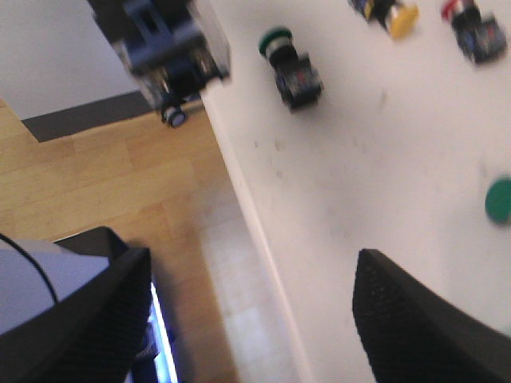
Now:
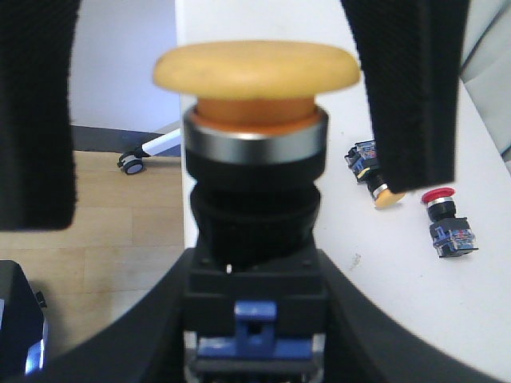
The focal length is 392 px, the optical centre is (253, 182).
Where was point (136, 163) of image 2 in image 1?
[177, 114]
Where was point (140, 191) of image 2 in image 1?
[189, 139]
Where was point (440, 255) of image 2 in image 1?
[475, 64]
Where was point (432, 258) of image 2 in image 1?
[467, 71]
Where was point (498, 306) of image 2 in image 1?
out of view
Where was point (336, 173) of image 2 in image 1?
[342, 21]
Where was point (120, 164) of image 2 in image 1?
[164, 120]
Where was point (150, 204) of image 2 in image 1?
[203, 148]
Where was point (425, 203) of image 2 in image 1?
[447, 18]
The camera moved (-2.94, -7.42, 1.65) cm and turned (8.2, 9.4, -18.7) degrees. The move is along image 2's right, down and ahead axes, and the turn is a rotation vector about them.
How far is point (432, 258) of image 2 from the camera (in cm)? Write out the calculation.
Match in image 1: (467, 71)
Lens distortion: small
With the camera's turn undone = (467, 71) rotated by (-8.2, -9.4, 18.7) degrees = (401, 192)
Disparity in y = 192 − 258 = -66 px
Pixels from centre = 192 − 182 = 10 px
Depth = (focal length × move down − pixels from centre × move ahead) / disparity = (392 × (-7.42) − 10 × 1.65) / (-66) = (-2908.64 − 16.5) / (-66) = -2925.14 / (-66) = 44.3 cm
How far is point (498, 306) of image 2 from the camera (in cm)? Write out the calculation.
Match in image 1: out of view, so can't triangulate
Depth ≈ 44.3 cm
